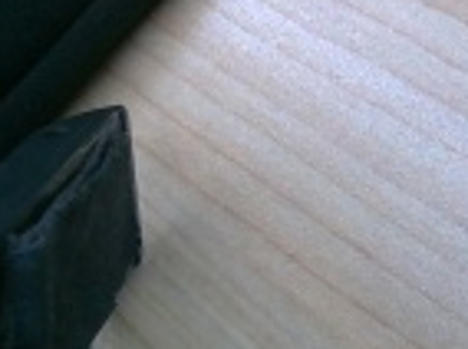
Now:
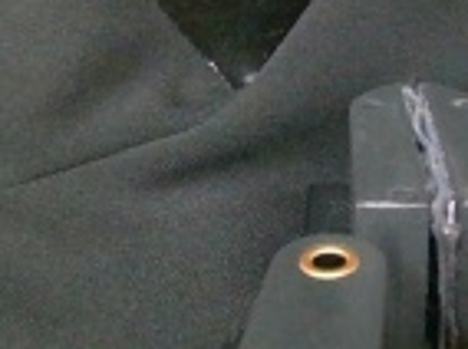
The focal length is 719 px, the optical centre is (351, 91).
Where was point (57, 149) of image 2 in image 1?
out of view
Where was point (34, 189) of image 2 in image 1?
out of view
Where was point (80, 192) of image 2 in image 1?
out of view
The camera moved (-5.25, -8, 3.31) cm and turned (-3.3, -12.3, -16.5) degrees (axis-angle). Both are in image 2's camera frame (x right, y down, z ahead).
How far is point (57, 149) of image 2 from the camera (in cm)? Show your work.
Match in image 1: out of view, so can't triangulate
Estimated depth ~ 11.8 cm
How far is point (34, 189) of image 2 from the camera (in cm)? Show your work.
Match in image 1: out of view, so can't triangulate
Estimated depth ~ 11.4 cm
